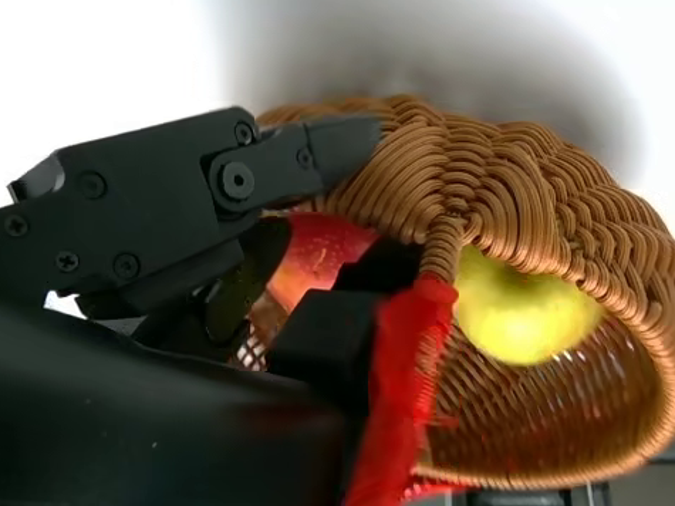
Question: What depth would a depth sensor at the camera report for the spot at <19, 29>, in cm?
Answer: 21.0

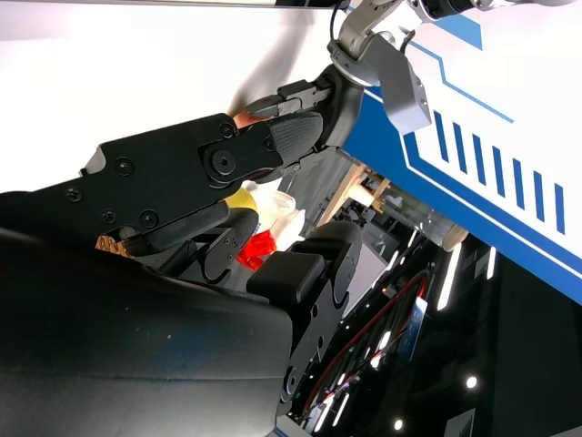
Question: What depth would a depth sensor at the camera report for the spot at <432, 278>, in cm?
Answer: 444.9

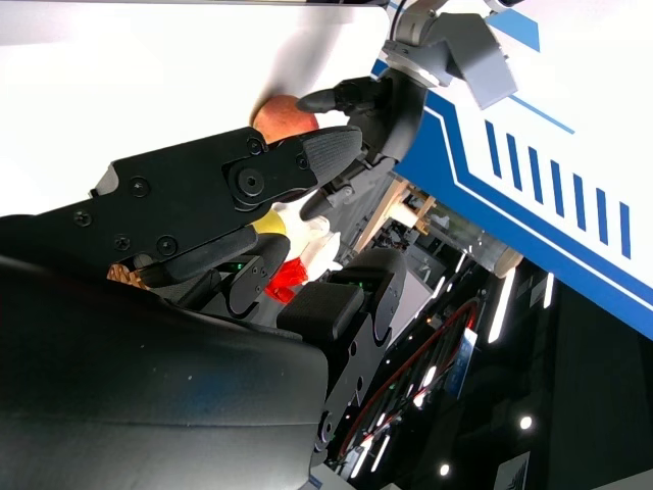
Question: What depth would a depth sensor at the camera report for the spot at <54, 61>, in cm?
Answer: 19.4

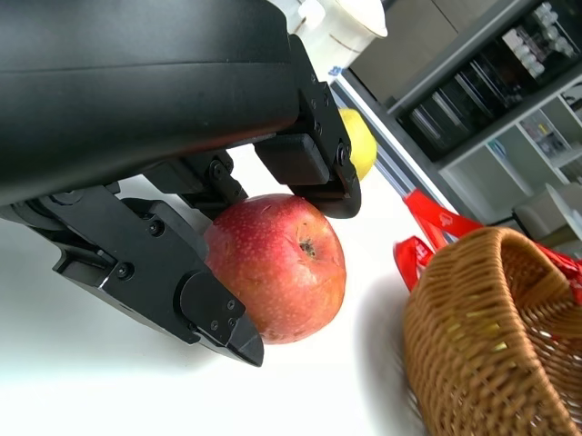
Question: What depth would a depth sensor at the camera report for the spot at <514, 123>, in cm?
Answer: 306.1

